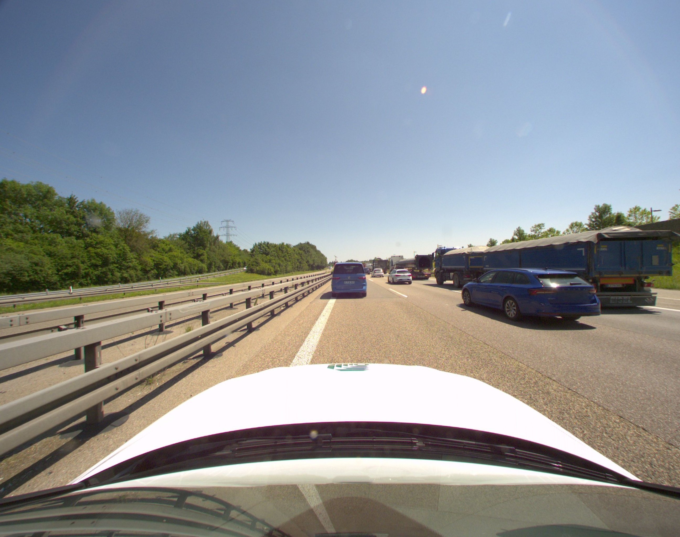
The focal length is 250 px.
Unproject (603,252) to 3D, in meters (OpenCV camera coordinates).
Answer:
(8.45, -0.48, 8.31)

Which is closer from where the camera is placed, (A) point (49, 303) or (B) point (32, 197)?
(A) point (49, 303)

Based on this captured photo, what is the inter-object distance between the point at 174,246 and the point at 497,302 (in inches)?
3265

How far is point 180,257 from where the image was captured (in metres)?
65.2

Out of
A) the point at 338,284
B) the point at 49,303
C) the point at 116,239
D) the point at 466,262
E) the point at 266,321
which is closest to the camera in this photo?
the point at 266,321

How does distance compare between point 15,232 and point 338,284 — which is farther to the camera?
point 15,232

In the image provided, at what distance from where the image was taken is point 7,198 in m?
33.7

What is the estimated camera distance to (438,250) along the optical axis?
22.7 metres

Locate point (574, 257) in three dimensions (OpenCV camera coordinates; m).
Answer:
(8.12, -0.32, 9.00)

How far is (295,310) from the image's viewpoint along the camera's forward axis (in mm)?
9482

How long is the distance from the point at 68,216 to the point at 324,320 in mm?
49663

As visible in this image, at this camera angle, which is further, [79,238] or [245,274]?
[245,274]

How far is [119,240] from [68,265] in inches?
457

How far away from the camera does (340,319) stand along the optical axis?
7.69 m

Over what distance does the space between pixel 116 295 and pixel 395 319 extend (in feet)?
105

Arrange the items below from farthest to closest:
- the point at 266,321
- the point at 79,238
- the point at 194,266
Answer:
the point at 194,266 > the point at 79,238 > the point at 266,321

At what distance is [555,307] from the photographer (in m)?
5.97

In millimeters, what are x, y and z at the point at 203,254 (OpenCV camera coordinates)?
(-43743, -3639, 78632)

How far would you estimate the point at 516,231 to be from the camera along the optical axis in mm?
56205

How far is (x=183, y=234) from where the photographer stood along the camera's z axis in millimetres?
77547

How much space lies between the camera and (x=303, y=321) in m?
7.44

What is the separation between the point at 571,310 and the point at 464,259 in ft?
38.7

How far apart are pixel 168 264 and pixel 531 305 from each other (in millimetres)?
66537
